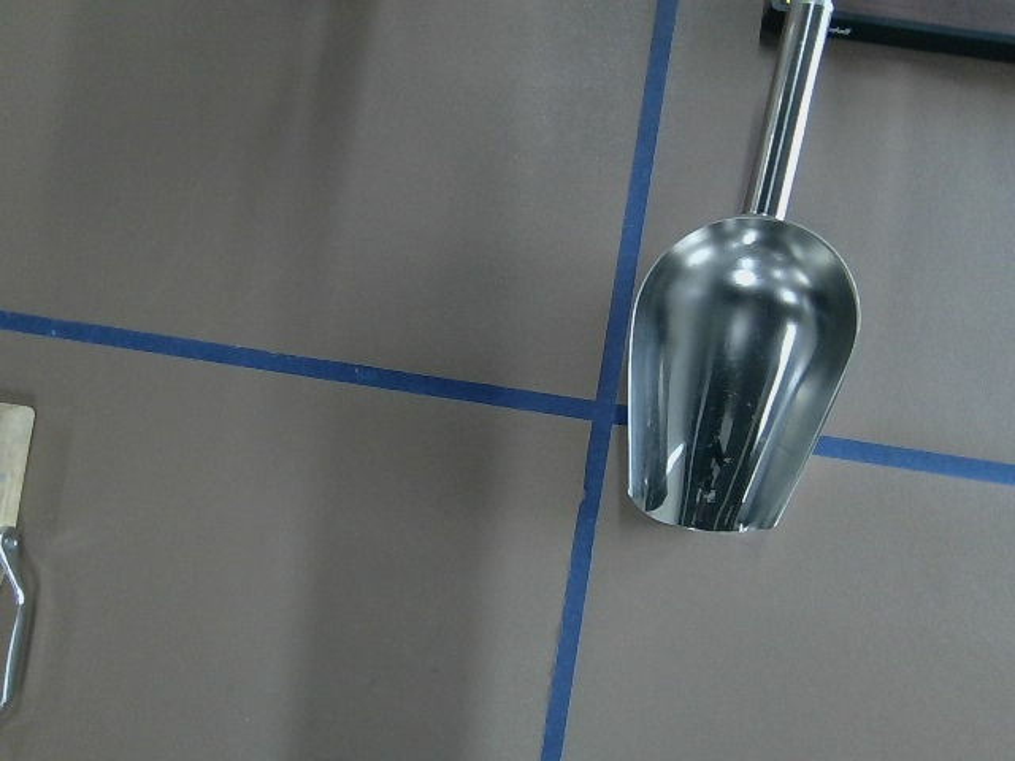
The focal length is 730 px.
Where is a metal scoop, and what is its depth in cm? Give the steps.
Pixel: (746, 325)
Edges: (683, 240), (857, 300)
Size in pixels = √((857 - 683)² + (300 - 240)²) = 184 px
Physical size ≈ 7.8 cm
Distance = focal length × physical size / size in pixels = 730 × 7.8 / 184 = 30.9 cm
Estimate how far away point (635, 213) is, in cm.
36.7
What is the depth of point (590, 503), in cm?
36.2
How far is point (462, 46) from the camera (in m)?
0.377
